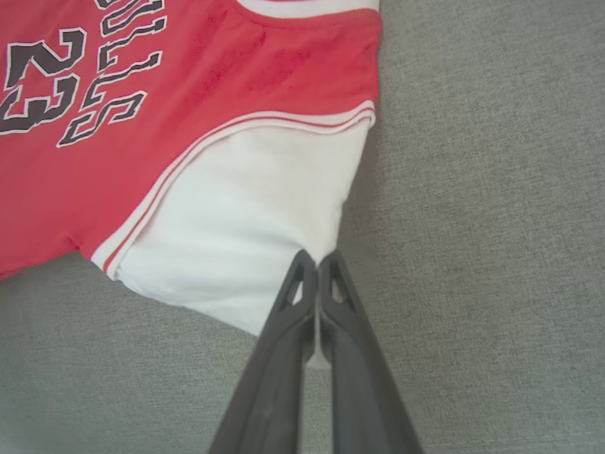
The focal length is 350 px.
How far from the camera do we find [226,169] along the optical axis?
158mm

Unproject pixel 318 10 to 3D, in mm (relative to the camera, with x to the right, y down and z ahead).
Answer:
(8, -111, 186)

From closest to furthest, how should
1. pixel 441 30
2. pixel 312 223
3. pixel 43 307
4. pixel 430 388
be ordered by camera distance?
pixel 312 223 → pixel 430 388 → pixel 441 30 → pixel 43 307

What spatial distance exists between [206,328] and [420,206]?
13.0 cm

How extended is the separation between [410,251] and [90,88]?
230 millimetres

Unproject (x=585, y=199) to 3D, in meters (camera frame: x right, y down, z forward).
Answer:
(0.122, -0.012, 0.142)

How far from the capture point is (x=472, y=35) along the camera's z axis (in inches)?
6.76

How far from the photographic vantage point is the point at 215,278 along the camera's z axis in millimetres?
151

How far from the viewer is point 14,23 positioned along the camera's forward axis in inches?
11.71

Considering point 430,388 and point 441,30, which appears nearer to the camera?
point 430,388

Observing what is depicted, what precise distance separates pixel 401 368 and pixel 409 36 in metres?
0.167

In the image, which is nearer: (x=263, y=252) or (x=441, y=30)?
(x=263, y=252)

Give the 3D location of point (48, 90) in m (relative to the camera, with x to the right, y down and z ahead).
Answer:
(-0.177, -0.096, 0.260)

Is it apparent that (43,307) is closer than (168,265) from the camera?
No

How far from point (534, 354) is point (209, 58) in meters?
0.223

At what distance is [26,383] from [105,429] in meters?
0.074

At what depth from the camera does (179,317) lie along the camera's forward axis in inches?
7.89

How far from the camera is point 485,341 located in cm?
15.1

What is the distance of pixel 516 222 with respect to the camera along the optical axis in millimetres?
150

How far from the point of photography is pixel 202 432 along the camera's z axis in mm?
191

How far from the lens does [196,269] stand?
0.507 ft

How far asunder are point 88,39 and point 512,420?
0.347m

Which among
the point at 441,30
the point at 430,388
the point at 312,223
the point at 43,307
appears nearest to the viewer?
the point at 312,223
